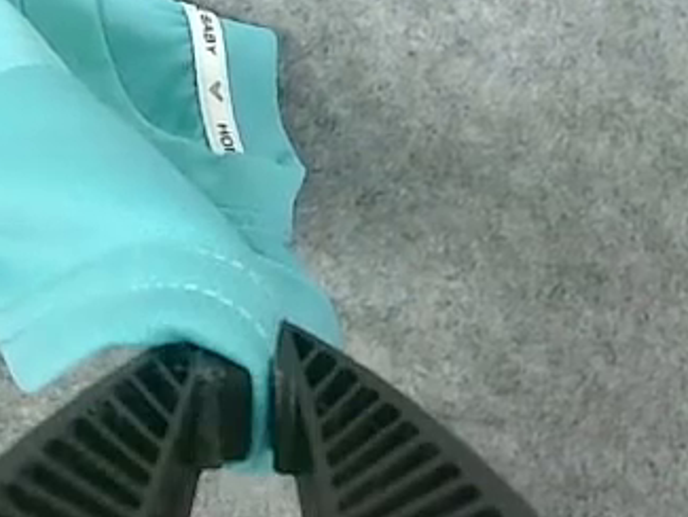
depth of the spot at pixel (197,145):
268 millimeters
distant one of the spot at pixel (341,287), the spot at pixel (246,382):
The spot at pixel (341,287)
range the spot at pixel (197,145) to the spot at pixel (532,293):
124 millimeters
